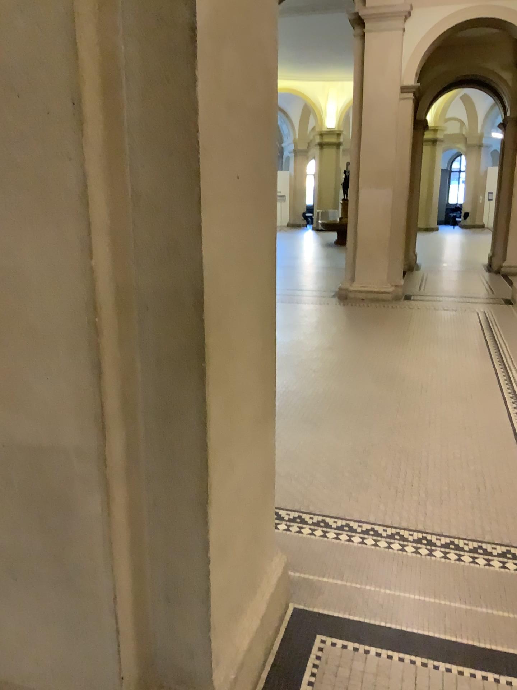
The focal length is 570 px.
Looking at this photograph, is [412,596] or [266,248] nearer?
[266,248]

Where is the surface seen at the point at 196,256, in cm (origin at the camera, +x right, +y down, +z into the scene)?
(-14, -19, 136)

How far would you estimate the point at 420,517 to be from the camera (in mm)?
2920

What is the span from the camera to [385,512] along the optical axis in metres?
2.97

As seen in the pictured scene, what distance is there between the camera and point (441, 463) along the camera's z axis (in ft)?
11.5

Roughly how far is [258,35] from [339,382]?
3.60 metres

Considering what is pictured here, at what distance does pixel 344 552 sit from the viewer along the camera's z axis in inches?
104

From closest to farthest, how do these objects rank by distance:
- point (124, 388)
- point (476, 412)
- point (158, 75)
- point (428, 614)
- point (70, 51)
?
point (70, 51), point (158, 75), point (124, 388), point (428, 614), point (476, 412)

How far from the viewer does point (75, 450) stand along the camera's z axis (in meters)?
1.35

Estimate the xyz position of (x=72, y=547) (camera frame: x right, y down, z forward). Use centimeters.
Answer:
(-46, 52, 143)

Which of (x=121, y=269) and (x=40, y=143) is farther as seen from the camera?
(x=121, y=269)

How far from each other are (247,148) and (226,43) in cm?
29

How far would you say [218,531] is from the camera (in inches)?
63.7

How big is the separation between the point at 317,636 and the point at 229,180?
166 centimetres

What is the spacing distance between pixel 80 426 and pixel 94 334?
223mm

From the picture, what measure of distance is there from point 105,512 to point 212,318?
0.54 metres

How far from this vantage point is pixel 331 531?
2803 millimetres

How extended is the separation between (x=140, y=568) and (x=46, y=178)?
101 cm

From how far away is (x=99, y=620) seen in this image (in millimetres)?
1457

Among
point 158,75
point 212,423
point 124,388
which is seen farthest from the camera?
point 212,423

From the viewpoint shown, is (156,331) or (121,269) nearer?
(121,269)

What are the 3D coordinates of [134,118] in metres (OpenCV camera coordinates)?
(-0.28, -0.50, 1.31)

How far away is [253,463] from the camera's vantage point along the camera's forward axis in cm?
190
